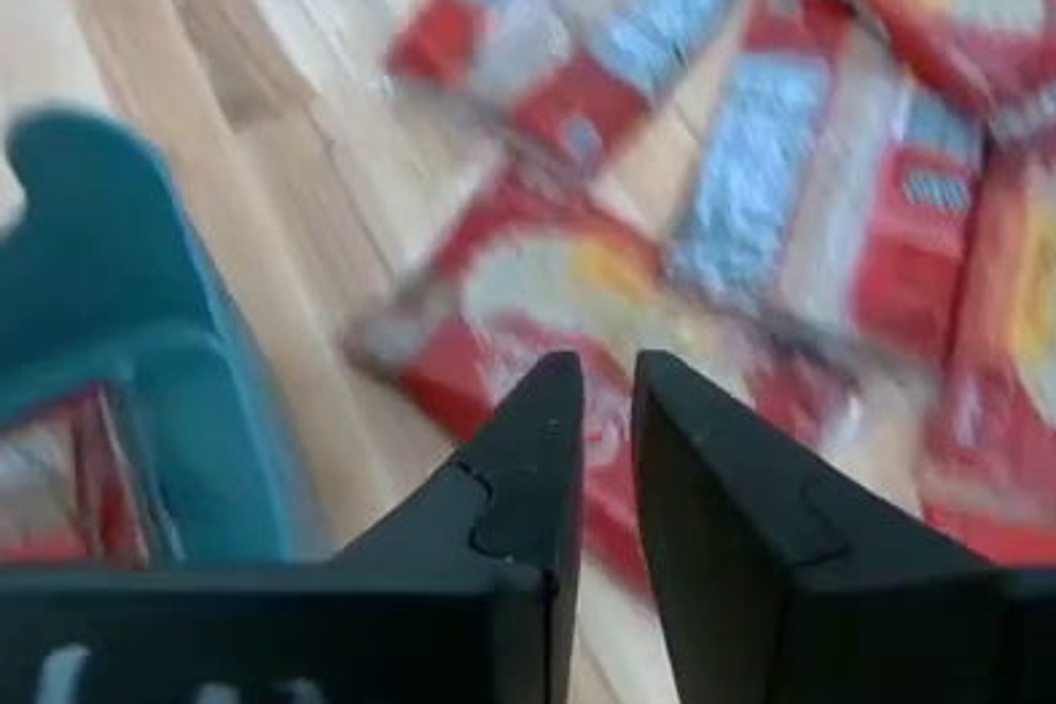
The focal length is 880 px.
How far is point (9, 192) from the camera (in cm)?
36.9
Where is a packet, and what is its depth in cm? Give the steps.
Position in the image: (818, 240)
Edge pixels: (711, 135), (967, 226)
Size in pixels = sqrt((967 - 711)^2 + (226 - 135)^2) = 272 px
Physical size: about 9.9 cm
Distance from the camera = focal length * physical size / size in pixels = 880 * 9.9 / 272 = 32.0 cm
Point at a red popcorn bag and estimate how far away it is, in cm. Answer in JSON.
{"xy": [565, 20], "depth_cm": 38.9}
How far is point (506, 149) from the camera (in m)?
0.363
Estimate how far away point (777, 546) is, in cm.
6.3
